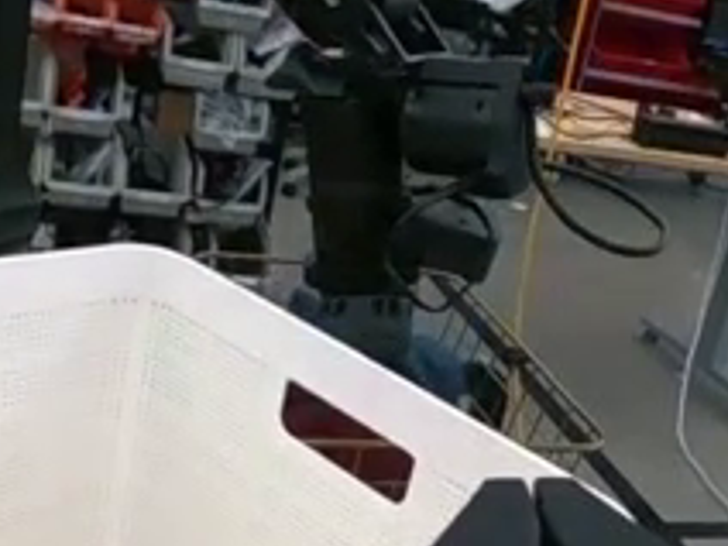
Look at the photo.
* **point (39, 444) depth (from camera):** 0.54 m
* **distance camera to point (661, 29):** 5.47 m
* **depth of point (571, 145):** 2.67 m
